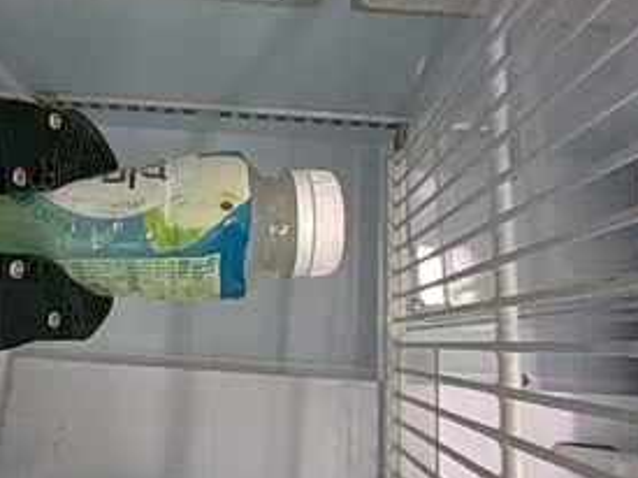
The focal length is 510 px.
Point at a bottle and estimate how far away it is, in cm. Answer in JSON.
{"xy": [172, 228], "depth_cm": 13.7}
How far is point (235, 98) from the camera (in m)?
0.36
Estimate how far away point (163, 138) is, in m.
0.41
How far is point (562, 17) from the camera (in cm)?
18.1
